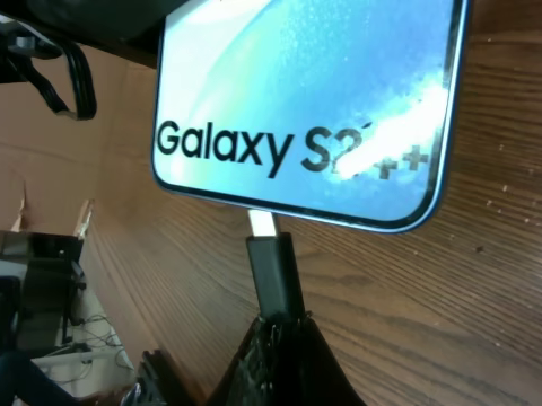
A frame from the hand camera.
**Let me know whether pixel (274, 41) is farther from the camera than 4.2 cm. Return a boolean.**
true

**Let me know whether pixel (1, 245) is farther from the camera than 600 cm. Return a boolean.**
false

**Let me know whether pixel (31, 342) is farther from the camera than 100 cm. Return a boolean.**
true

**Let me know whether pixel (533, 118) is farther from the camera than 10 cm. Return a boolean.**
true

**Let me know whether pixel (233, 321) is farther from the camera than 80 cm. Return a boolean.**
false

**Let me know whether pixel (77, 345) is farther from the camera than 200 cm. Return a boolean.**
true

**what is distance of pixel (140, 149) to the camera
Give it in centimetres. Roughly is fine.**
59

